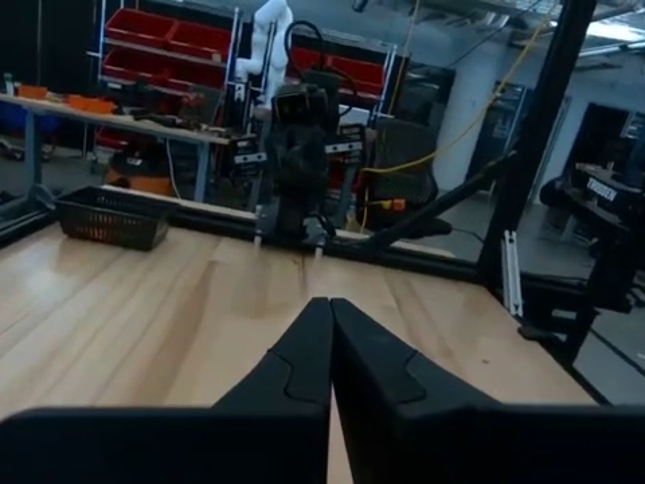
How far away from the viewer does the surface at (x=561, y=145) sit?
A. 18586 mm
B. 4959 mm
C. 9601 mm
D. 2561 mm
B
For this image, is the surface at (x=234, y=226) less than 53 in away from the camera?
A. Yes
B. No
A
